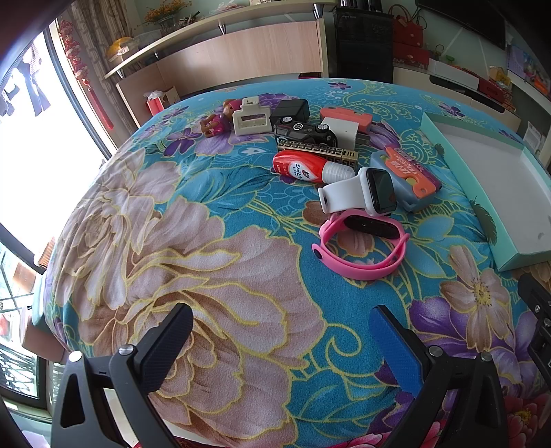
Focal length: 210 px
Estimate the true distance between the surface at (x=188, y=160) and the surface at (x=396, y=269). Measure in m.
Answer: approx. 0.269 m
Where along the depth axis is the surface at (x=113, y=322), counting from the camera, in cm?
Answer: approx. 14.2 cm
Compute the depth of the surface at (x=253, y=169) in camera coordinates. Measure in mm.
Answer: approx. 209 mm
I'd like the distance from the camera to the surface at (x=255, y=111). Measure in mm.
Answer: approx. 237 mm
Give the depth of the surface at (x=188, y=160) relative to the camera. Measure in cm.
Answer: approx. 24.9 cm
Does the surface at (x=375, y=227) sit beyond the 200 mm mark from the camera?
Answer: no
